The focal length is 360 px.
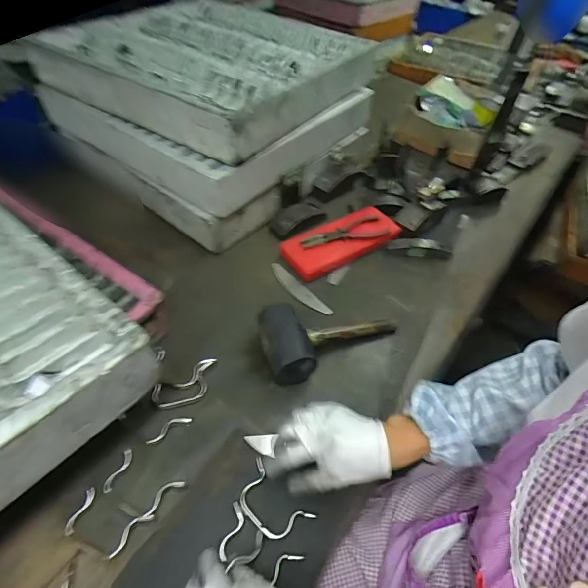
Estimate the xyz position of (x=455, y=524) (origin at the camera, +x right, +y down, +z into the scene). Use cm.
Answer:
(17.5, 24.9, 38.3)

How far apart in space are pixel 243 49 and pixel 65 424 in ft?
2.705

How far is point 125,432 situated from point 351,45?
0.912 metres

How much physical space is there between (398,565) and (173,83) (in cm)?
82.4

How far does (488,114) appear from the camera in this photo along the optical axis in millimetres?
1094

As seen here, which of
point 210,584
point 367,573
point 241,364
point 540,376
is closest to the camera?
point 210,584

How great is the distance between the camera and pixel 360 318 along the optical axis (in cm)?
65.4

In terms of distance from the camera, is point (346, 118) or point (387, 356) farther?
point (346, 118)

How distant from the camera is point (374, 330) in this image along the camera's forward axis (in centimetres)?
60.8

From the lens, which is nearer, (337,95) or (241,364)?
(241,364)

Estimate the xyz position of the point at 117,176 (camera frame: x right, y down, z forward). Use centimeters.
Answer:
(-36.5, -24.2, 77.0)

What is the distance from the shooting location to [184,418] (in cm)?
50.6

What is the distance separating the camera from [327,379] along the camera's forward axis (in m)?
0.567

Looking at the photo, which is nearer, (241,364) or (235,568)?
(235,568)

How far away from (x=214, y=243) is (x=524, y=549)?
2.118 ft

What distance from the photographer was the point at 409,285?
716 mm

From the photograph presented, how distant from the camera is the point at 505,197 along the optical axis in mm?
913

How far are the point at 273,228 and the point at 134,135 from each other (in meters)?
0.305

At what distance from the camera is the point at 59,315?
45.0 cm

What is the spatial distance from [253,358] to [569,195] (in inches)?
55.86

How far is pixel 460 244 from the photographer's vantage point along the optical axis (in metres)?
0.784

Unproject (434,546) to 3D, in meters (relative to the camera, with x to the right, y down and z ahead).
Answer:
(0.155, 0.279, 0.393)

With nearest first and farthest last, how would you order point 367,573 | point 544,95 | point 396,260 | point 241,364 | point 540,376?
point 540,376 → point 367,573 → point 241,364 → point 396,260 → point 544,95
